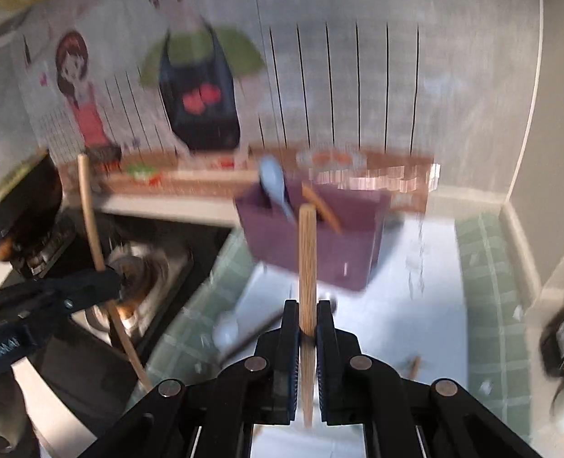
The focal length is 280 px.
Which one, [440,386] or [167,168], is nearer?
[440,386]

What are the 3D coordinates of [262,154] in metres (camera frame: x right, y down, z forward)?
(-0.036, -0.131, 0.481)

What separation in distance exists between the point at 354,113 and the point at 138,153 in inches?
19.21

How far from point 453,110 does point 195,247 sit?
0.462 m

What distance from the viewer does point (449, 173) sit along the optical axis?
1.243ft

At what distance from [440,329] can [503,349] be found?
0.292 feet

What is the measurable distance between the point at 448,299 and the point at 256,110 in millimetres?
402

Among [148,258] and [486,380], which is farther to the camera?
[148,258]

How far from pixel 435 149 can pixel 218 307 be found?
0.389 meters

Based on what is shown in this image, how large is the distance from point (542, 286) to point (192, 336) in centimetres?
44.8

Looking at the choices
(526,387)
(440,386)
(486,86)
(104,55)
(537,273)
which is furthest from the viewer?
(104,55)

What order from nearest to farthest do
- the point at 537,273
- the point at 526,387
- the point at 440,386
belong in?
the point at 440,386 < the point at 526,387 < the point at 537,273

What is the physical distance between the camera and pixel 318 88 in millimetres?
369

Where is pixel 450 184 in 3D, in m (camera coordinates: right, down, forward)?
(0.270, -0.073, 0.390)

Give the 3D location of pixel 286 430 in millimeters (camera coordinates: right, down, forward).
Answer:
(0, 206, 233)

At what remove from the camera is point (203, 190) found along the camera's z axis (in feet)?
1.872

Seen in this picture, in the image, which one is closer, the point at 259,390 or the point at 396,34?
the point at 259,390

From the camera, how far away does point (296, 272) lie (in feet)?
1.252

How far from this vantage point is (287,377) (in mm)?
73

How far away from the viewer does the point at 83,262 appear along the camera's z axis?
49.5 cm

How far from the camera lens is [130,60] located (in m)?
0.417

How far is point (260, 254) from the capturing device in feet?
1.317

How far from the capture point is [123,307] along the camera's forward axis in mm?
359
